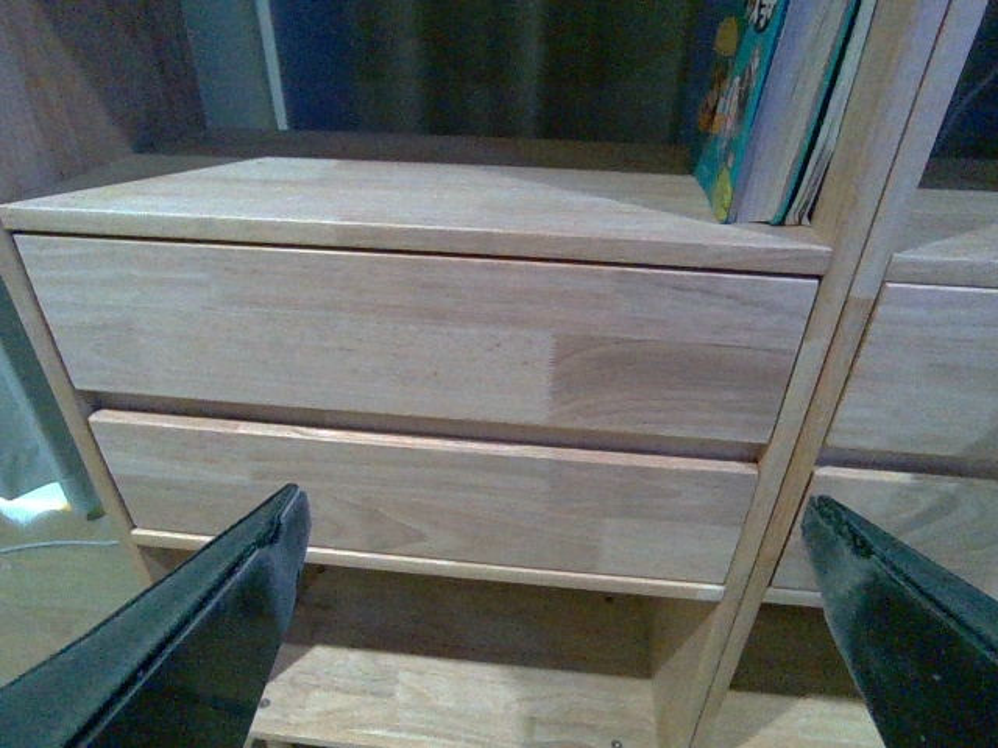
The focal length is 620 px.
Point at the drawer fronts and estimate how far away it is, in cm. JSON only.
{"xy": [420, 334], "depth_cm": 43.8}
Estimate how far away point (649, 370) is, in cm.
43.4
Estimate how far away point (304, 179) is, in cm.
49.5
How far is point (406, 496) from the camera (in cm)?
52.4
